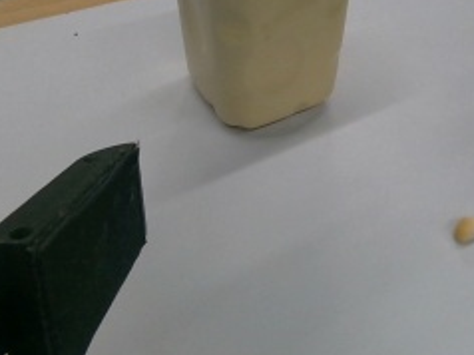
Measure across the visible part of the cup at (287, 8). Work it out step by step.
Actual span ≈ 9.4 cm
Opposite edges: (182, 20), (347, 2)
Span in pixels = sqrt((347 - 182)^2 + (20 - 2)^2) = 166 px
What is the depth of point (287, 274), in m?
0.205
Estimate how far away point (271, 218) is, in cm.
22.7
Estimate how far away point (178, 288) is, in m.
0.198
